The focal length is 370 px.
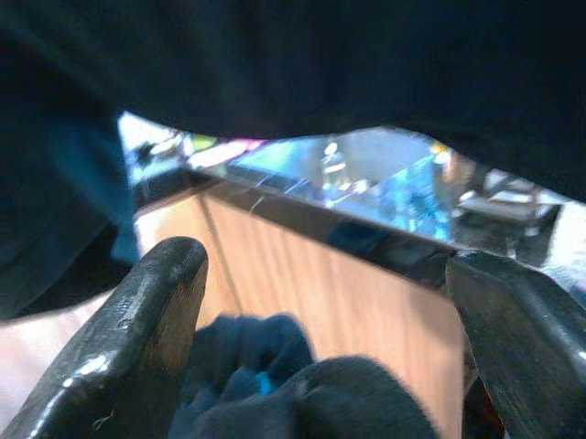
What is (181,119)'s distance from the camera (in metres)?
0.216

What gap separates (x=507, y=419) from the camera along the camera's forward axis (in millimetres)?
77

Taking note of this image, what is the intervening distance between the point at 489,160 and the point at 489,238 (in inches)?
14.43

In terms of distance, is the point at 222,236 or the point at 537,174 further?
the point at 222,236

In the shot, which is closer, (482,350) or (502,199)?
(482,350)

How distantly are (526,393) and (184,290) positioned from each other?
0.071m

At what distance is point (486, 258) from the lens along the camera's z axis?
8.9cm

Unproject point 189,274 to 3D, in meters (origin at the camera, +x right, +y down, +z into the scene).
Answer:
(-0.024, 0.012, 0.084)

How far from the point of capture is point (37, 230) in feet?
0.710

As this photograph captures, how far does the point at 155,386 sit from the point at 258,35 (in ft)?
0.390

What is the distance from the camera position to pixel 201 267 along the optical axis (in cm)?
9.4

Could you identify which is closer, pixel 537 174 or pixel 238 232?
pixel 537 174

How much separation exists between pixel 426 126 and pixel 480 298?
8.9cm

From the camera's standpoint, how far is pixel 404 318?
0.591 m

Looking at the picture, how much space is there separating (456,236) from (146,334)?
49.6 cm

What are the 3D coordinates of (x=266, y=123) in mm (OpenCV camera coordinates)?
(-16, -49, 190)

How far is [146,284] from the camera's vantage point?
0.228 feet

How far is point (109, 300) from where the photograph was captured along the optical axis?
67 millimetres

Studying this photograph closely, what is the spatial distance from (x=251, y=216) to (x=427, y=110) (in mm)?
734

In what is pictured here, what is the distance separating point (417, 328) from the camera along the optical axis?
57.3 centimetres

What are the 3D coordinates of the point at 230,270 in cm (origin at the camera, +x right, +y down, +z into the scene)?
(-18.5, 13.7, 102.7)

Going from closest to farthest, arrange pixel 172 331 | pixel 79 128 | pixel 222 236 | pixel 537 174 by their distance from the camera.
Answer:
pixel 172 331
pixel 537 174
pixel 79 128
pixel 222 236

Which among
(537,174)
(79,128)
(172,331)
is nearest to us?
(172,331)
